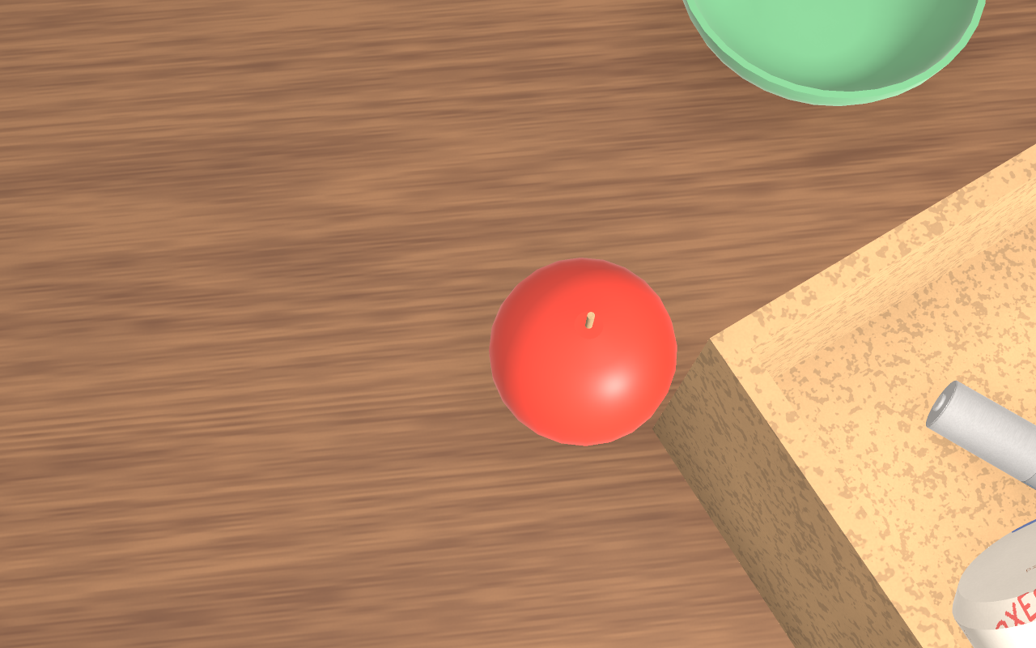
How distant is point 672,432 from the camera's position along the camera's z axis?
1.229 ft

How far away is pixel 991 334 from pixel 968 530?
0.080 metres

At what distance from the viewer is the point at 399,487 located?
15.41 inches

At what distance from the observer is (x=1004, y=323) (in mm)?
411

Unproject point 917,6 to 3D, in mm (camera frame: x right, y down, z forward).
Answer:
(176, -140, 449)

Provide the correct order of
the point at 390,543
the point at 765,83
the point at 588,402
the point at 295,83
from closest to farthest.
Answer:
the point at 588,402 → the point at 390,543 → the point at 765,83 → the point at 295,83

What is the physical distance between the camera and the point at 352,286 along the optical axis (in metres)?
0.417

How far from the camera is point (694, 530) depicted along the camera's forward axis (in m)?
0.387

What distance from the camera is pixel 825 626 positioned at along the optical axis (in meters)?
0.326

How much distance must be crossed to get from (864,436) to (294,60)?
287 millimetres

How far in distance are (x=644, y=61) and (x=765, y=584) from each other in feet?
0.748

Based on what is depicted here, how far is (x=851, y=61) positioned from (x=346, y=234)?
231mm

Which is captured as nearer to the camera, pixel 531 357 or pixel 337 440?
pixel 531 357

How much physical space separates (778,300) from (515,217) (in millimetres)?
161

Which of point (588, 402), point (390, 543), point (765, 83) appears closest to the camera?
point (588, 402)

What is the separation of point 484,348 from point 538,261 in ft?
0.143

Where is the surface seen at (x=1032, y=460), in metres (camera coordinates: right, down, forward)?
(0.189, 0.050, 0.374)

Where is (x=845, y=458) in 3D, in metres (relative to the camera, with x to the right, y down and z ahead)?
(0.126, 0.052, 0.393)

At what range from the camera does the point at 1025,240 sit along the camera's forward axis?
0.422 metres

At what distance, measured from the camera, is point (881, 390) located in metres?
0.402

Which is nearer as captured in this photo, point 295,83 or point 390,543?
point 390,543

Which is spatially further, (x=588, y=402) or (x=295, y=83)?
(x=295, y=83)

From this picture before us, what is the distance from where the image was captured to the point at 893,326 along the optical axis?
0.410m
